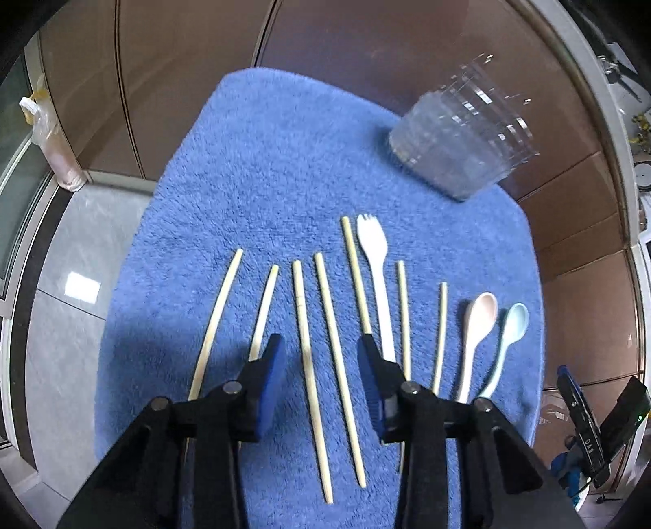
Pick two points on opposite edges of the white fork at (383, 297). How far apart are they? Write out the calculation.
Actual size ≈ 12.4 cm
Edges: (367, 214), (395, 353)
Apparent size = √((395 − 367)² + (353 − 214)²) = 142 px
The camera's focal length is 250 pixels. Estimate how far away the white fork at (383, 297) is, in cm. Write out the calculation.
Distance from the camera = focal length × actual size ÷ apparent size = 250 × 12.4 ÷ 142 = 21.8 cm
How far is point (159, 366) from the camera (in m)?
0.130
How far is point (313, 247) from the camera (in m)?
0.195
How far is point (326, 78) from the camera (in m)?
0.270
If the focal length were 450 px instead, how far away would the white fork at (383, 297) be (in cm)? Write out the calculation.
Distance from the camera = focal length × actual size ÷ apparent size = 450 × 12.4 ÷ 142 = 39.3 cm
